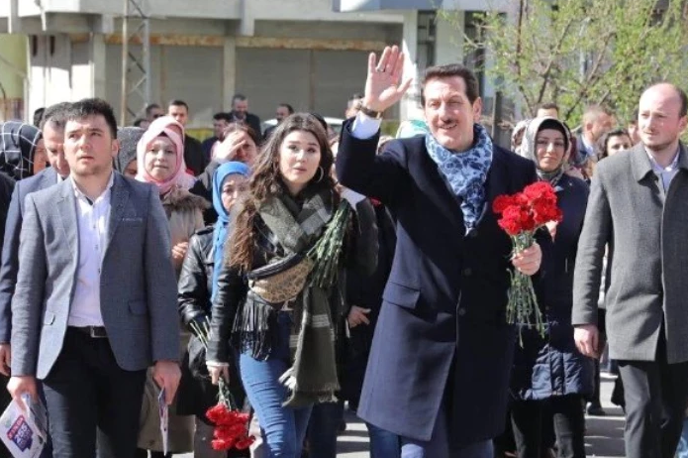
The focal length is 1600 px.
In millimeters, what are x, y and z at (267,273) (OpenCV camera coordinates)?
(-352, 204, 7416)

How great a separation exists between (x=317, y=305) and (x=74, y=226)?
1185mm

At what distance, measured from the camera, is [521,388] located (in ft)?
29.3

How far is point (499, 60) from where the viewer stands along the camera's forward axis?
1747 centimetres

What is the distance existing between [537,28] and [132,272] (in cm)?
1061

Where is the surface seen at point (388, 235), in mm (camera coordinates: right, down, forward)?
(239, 34, 8563)

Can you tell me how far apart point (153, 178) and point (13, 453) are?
2.04m

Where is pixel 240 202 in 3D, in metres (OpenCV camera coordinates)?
(-0.49, -0.12, 7.54)

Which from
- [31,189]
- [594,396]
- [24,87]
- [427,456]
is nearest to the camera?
[427,456]

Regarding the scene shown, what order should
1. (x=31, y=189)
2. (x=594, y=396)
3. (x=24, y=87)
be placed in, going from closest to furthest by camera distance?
(x=31, y=189)
(x=594, y=396)
(x=24, y=87)

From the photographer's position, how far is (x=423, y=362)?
6.64 m

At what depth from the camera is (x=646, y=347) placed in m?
7.55

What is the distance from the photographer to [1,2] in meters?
45.0

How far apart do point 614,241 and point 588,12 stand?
946 cm

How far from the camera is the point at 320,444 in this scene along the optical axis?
8.44 meters

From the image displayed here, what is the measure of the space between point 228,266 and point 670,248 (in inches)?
83.3

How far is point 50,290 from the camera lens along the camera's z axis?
280 inches

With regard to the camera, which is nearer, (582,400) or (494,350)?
(494,350)

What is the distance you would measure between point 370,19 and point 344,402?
3017 cm

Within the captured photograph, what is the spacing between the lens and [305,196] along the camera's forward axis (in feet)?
24.7

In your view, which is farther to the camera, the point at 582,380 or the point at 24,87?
the point at 24,87

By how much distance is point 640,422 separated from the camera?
7.57m

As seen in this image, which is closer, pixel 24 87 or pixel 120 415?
pixel 120 415
